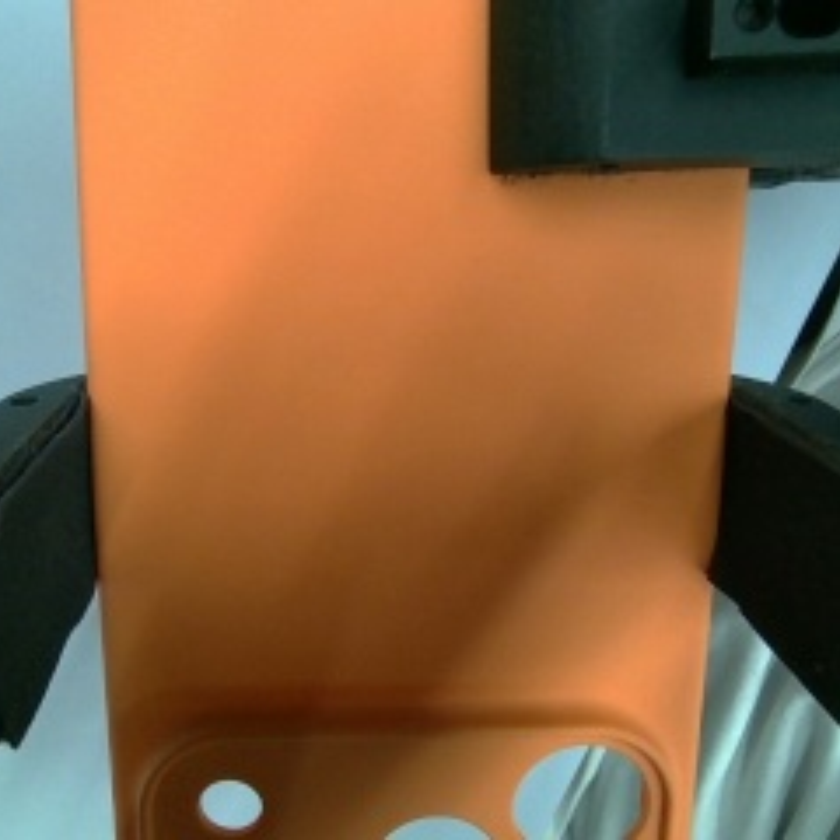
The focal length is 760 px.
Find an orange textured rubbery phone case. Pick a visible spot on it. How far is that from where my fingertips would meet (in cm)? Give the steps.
Where the fingertips would meet: at (422, 463), depth ≈ 11.2 cm
Orange textured rubbery phone case: at (411, 341), depth ≈ 8.3 cm
Forward = object depth - fingertip depth = 8.3 - 11.2 = -2.9 cm
Right of the fingertips ≈ -0.4 cm
Down from the fingertips ≈ -1.5 cm
Total distance = sqrt(forward^2 + right^2 + down^2) = sqrt((-2.9)^2 + (-0.4)^2 + (-1.5)^2) = 3.3 cm
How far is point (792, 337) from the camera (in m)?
0.218
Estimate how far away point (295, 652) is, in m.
0.090
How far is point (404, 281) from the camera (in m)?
0.082
